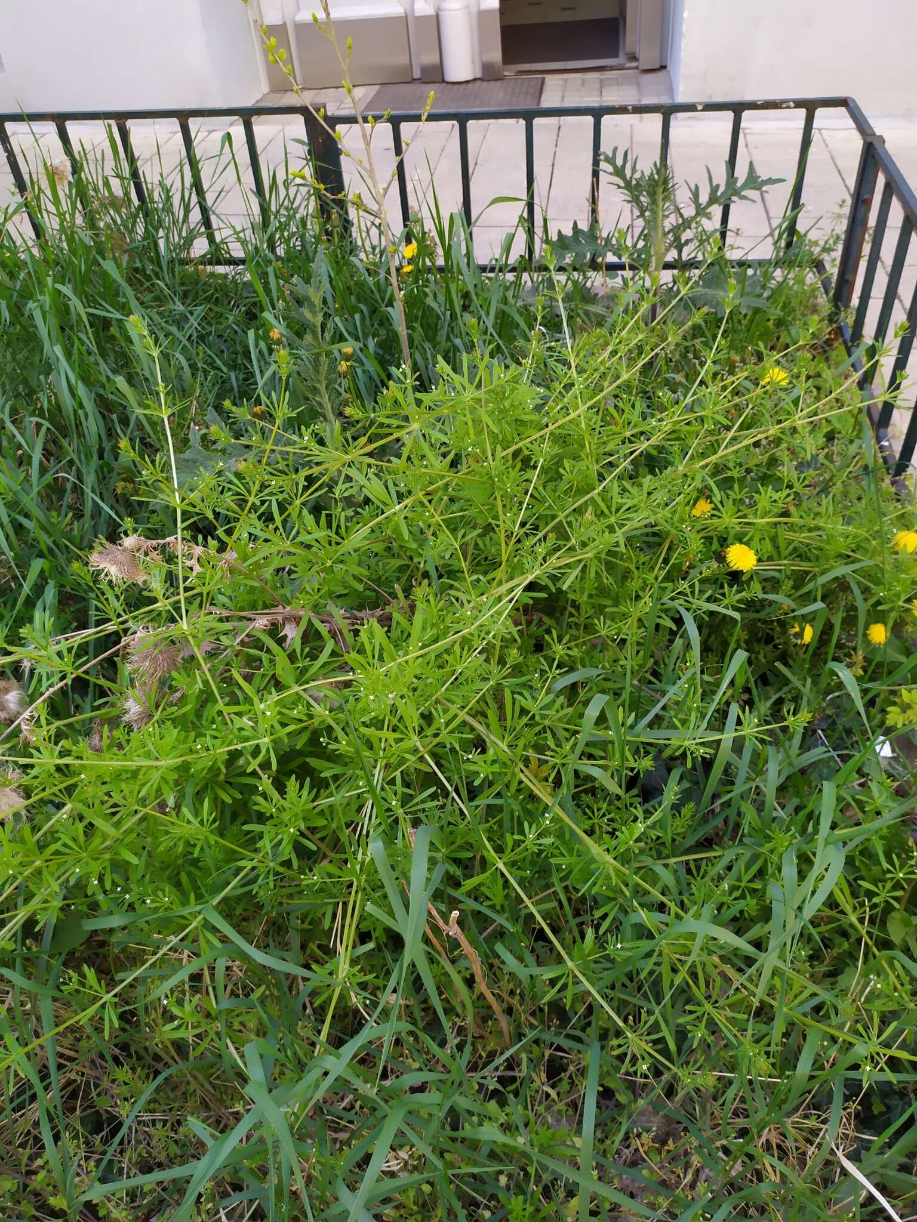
Depth estimate for the metal fence post at column 856, row 225, please. [centimeters]
=> roughly 310 cm
Tell me if the metal fence post at column 856, row 225 would slide into a 6 cm opening without touching the sides. True or false?
=> true
